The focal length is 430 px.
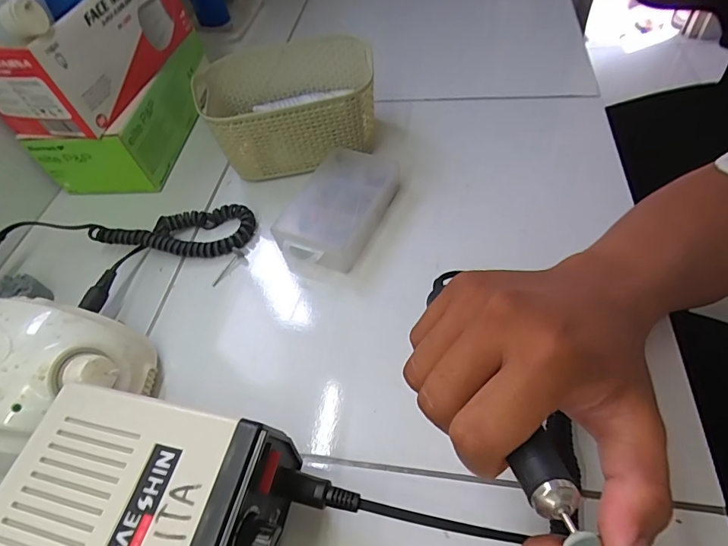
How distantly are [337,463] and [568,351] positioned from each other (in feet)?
0.595

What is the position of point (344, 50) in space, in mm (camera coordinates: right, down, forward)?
(-20, -233, 450)

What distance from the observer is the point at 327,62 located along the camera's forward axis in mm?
470

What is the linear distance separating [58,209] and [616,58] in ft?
6.694

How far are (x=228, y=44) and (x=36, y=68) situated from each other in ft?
1.052

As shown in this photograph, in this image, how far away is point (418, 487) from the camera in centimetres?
26.8

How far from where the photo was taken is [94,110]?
0.387 metres

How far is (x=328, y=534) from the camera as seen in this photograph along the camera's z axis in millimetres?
257

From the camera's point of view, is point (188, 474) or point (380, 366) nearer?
point (188, 474)

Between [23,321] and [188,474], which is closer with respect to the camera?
[188,474]

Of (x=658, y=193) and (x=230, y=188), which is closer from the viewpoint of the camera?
(x=658, y=193)

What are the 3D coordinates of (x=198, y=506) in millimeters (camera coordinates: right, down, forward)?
(-75, 107, 196)

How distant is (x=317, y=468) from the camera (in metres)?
0.283

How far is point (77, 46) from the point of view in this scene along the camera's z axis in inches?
14.13

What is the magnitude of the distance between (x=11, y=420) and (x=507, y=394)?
0.925 ft

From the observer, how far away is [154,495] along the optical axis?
0.660ft

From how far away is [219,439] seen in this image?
0.212 metres

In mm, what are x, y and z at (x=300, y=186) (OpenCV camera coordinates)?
(-69, -94, 466)

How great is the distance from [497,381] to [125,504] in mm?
180

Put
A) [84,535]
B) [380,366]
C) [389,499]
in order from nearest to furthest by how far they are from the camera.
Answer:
1. [84,535]
2. [389,499]
3. [380,366]

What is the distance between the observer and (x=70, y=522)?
0.650ft

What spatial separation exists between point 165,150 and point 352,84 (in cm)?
21.6

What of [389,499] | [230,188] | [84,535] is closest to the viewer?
[84,535]
